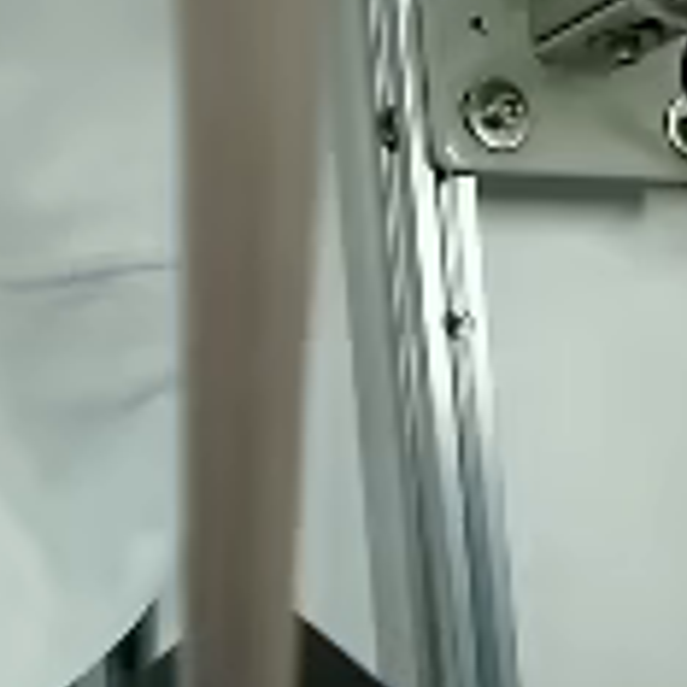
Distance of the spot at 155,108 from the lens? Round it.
~0.36 metres

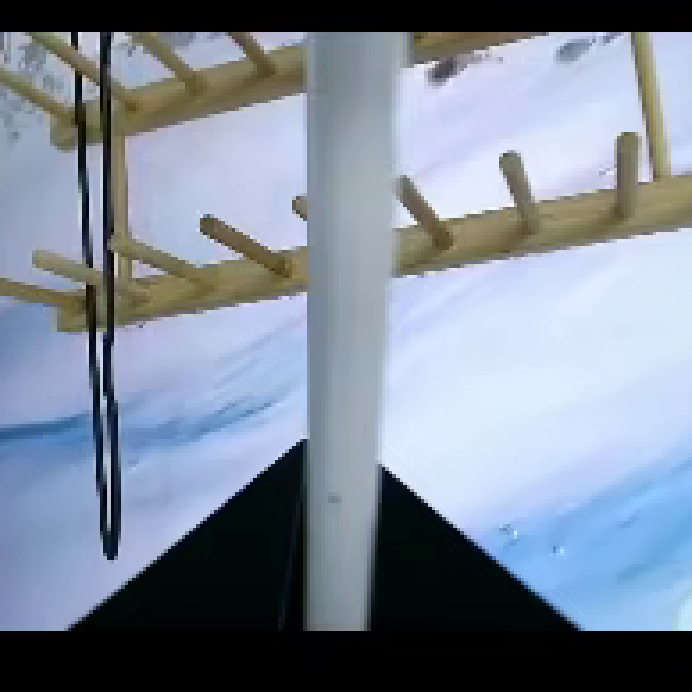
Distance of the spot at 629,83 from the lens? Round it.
~0.39 metres

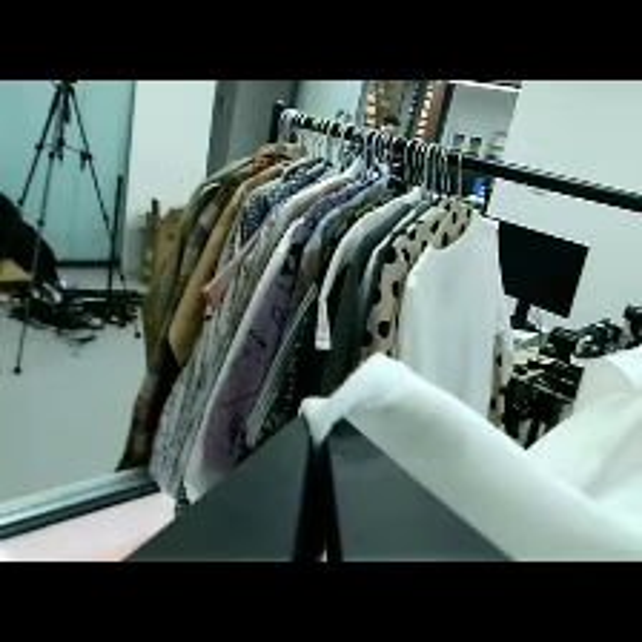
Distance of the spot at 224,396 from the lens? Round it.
~1.28 metres

